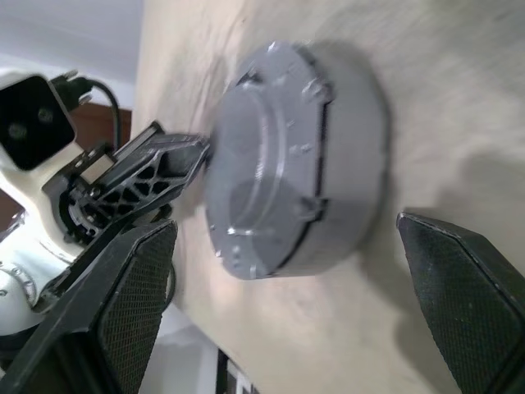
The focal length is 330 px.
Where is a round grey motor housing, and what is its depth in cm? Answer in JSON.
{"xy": [296, 174], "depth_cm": 9.5}
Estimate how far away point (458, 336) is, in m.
0.071
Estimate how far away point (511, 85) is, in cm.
7.6
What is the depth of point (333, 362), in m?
0.118
